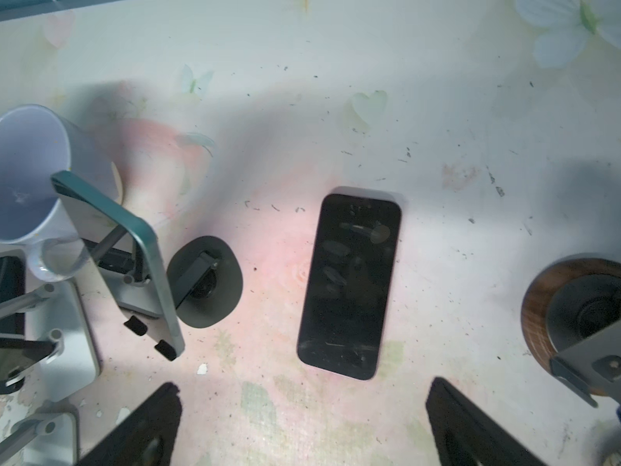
quick q: the black round stand located at column 224, row 301 under 60 centimeters from the cam? Answer: yes
Tell me if point column 418, row 355 is nearer to the camera than 10 centimeters. Answer: no
distance camera the empty wooden-based stand located at column 581, row 310 Answer: around 20.0 centimeters
Point column 168, row 328 vs point column 317, row 26, which is nearer the lens? Answer: point column 168, row 328
Checking: how far is point column 424, row 215 from my camera right now? Answer: around 23.7 centimeters
Calculate the distance from the black round stand located at column 224, row 301 to point column 317, row 26. Answer: around 28.0 centimeters
Need to know the nearer one: point column 597, row 443 or point column 74, row 379. Answer: point column 597, row 443
